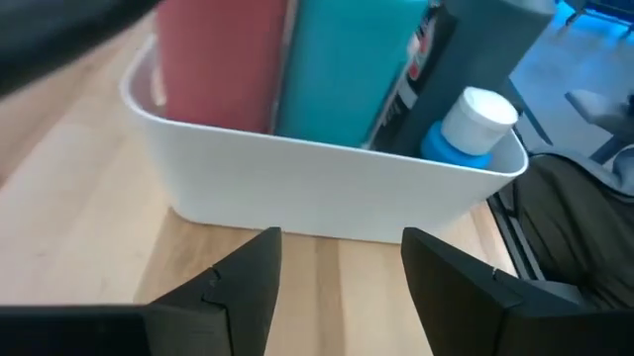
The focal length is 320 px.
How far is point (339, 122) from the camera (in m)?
0.153
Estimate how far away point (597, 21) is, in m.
3.820
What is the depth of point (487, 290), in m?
0.065
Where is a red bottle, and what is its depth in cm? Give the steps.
Pixel: (223, 59)
Edge pixels: (160, 66), (280, 66)
Span in the image = 280 - 160 = 120 px
Actual span: about 5.0 cm
Distance = focal length * actual span / span in the image = 320 * 5.0 / 120 = 13.3 cm
